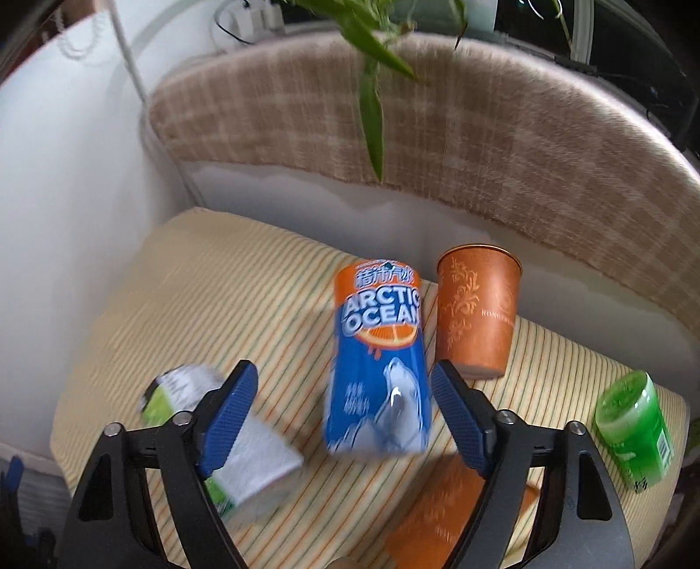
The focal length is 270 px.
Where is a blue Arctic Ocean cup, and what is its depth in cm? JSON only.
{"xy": [379, 372], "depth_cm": 13.9}
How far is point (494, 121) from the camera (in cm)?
12.6
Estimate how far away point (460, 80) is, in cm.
11.5
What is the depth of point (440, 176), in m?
0.185
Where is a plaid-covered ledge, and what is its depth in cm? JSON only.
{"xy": [438, 118], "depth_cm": 14.7}
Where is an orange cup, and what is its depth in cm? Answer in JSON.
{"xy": [477, 313], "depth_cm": 15.8}
